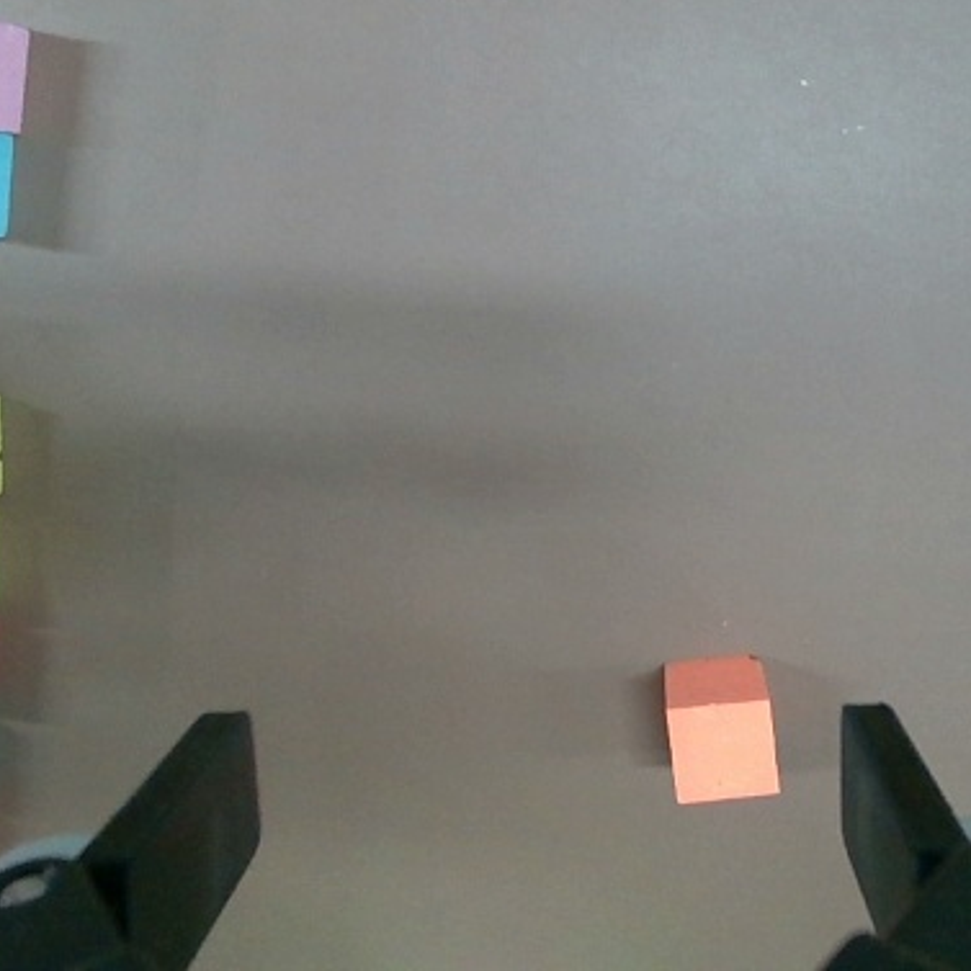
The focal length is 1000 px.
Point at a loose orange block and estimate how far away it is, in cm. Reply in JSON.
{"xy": [719, 725], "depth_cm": 56.6}
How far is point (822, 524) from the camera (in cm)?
60.7
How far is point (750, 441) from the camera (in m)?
0.600
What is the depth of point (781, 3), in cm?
56.1
